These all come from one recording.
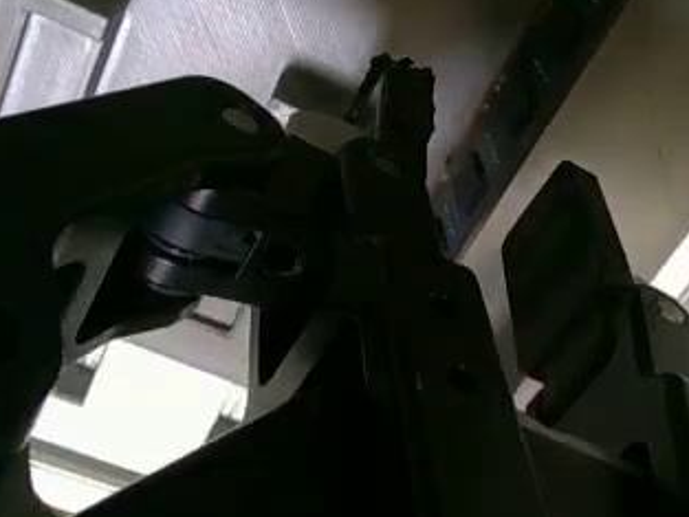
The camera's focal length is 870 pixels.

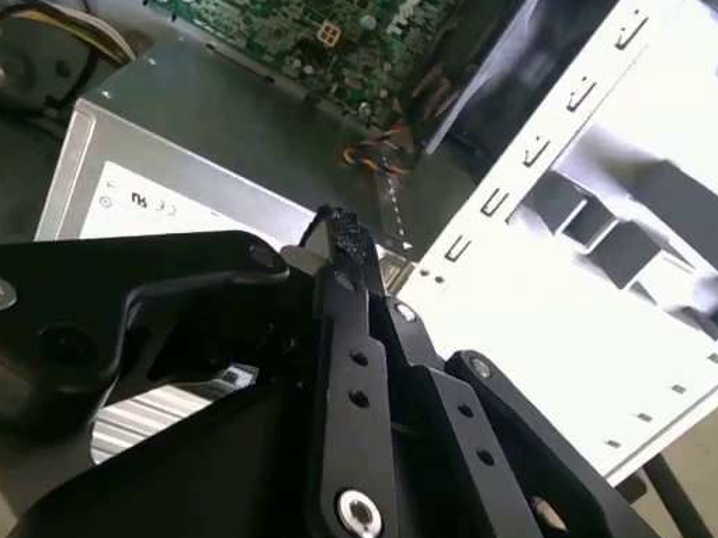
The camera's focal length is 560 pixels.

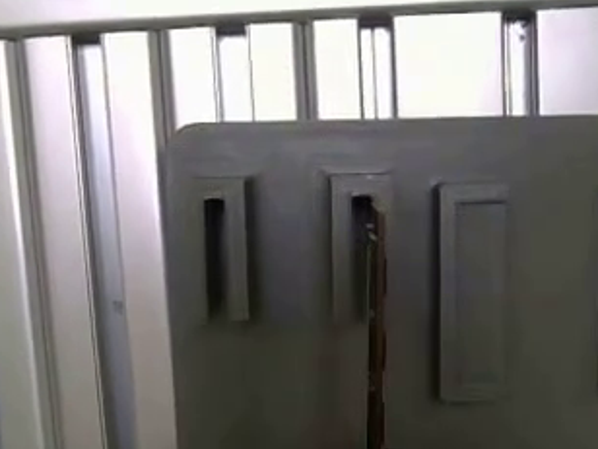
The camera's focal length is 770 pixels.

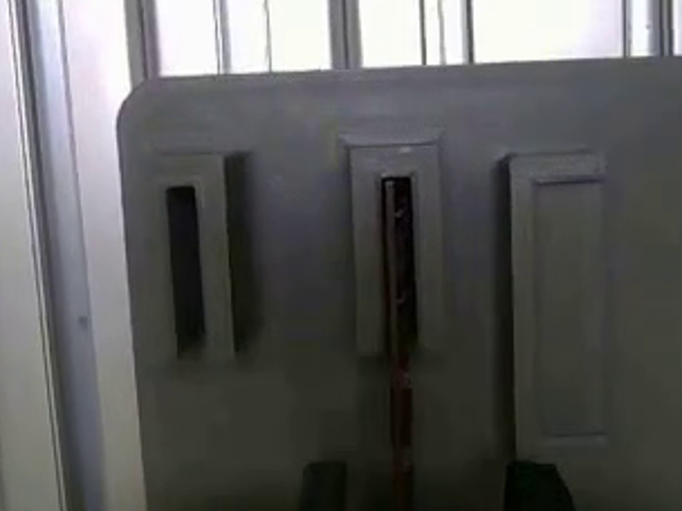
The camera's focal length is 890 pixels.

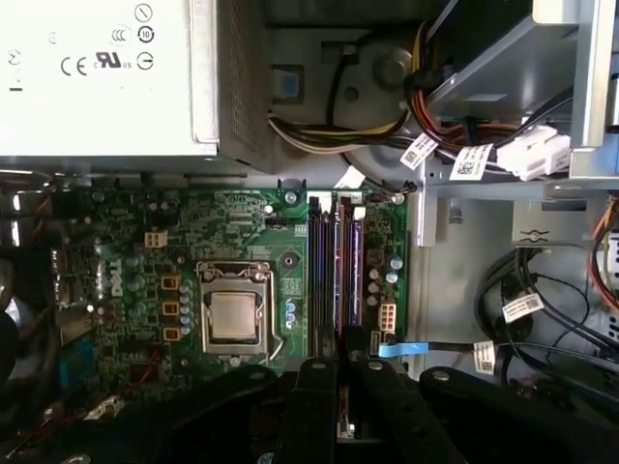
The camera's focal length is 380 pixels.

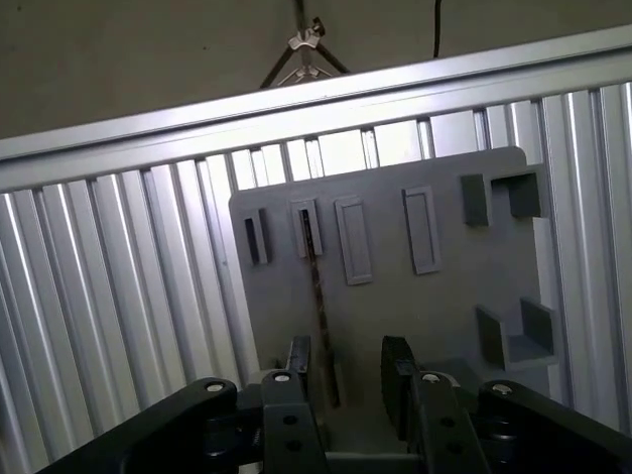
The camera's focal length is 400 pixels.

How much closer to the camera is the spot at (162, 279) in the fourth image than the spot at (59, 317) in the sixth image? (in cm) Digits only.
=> 12.3
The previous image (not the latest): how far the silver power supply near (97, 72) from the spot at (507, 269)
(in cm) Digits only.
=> 26.4
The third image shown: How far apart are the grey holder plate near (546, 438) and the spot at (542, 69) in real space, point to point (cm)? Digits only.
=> 10.3
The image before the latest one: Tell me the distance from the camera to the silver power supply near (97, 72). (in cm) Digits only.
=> 11.3
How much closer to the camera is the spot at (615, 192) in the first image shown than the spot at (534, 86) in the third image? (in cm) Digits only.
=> 4.3
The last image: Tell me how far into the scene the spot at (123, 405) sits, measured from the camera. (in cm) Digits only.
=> 30.0
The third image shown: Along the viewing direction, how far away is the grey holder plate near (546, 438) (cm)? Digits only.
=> 21.1
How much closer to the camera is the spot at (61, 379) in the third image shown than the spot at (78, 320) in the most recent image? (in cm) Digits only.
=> 7.2
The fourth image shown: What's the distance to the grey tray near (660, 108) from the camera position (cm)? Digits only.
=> 16.5
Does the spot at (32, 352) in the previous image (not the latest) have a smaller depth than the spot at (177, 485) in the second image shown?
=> no
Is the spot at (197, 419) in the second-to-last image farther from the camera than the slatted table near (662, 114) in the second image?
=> no
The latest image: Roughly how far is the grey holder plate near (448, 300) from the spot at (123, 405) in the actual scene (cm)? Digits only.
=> 25.5
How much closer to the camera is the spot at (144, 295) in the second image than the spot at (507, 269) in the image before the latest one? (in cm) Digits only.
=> 18.4
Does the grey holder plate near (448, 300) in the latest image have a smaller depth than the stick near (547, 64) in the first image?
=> no
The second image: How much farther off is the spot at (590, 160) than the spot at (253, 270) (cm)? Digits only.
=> 27.0
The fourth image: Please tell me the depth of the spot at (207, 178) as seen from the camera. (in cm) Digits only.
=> 14.9
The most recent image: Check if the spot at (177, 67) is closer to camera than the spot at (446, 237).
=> no
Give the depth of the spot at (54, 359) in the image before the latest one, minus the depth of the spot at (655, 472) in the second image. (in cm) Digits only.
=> -137.0
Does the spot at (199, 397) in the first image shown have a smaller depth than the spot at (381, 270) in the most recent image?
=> yes
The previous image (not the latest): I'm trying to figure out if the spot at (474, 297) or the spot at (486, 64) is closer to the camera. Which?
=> spot at (486, 64)
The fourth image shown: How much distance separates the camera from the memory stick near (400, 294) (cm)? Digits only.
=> 16.0
